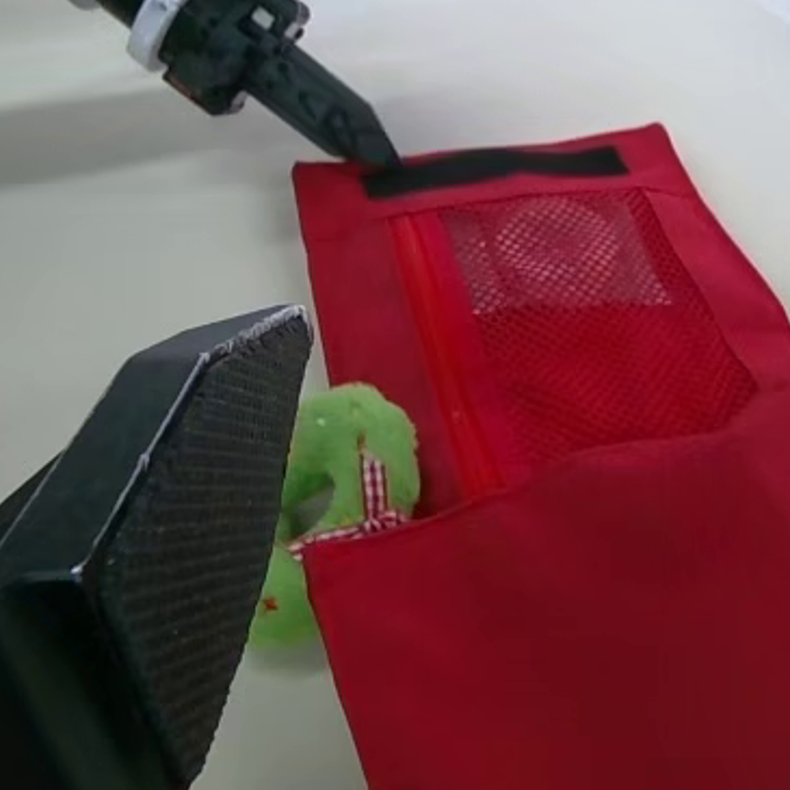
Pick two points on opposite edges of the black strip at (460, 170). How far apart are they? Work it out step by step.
True span ≈ 12.6 cm
Edge pixels: (362, 180), (621, 155)
Span in the image = √((621 - 362)² + (180 - 155)²) = 260 px
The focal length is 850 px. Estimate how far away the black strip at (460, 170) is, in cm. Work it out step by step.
Distance = focal length × true span / span in the image = 850 × 12.6 / 260 = 41.2 cm
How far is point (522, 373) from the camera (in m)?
0.301
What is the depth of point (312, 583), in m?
0.218
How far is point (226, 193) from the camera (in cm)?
36.5
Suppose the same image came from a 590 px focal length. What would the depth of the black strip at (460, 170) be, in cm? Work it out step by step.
Distance = focal length × true span / span in the image = 590 × 12.6 / 260 = 28.6 cm
